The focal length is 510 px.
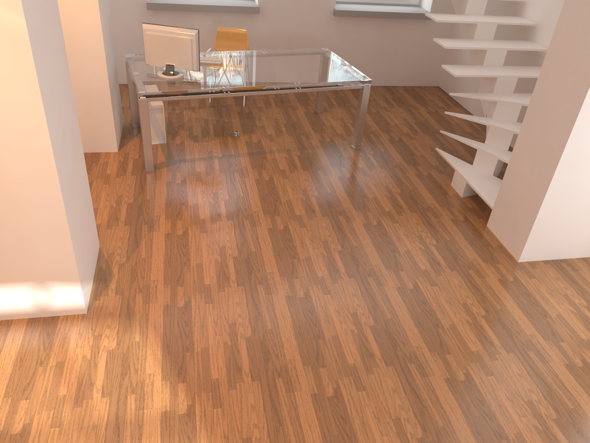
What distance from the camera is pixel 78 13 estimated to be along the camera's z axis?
424 cm

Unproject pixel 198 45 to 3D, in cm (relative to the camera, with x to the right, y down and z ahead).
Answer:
(-87, -158, 460)

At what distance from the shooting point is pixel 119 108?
5.28m

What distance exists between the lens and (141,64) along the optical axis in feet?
16.1

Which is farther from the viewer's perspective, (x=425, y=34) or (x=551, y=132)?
(x=425, y=34)

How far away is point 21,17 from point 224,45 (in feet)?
13.2

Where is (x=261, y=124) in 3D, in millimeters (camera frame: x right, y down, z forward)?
(-376, -1102, 5798)

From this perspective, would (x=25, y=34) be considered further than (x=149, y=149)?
No

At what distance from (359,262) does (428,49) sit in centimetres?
440

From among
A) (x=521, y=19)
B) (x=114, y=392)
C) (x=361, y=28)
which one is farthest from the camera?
(x=361, y=28)

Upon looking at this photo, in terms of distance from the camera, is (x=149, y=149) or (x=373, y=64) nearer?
(x=149, y=149)

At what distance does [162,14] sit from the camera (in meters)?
6.14

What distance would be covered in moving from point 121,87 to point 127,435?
16.2 ft

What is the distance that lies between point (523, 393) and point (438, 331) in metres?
0.60

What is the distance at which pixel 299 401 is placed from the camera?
2780mm

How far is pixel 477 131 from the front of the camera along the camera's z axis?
6.11 meters

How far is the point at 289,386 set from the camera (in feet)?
9.37

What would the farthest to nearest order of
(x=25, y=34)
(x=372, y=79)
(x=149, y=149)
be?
(x=372, y=79) → (x=149, y=149) → (x=25, y=34)

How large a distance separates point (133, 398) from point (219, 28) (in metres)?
4.55

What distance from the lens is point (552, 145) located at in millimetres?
3556

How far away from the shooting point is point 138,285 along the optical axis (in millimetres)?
3440

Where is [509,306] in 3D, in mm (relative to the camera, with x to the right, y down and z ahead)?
(1491, 590, 3550)

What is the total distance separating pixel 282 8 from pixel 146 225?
146 inches
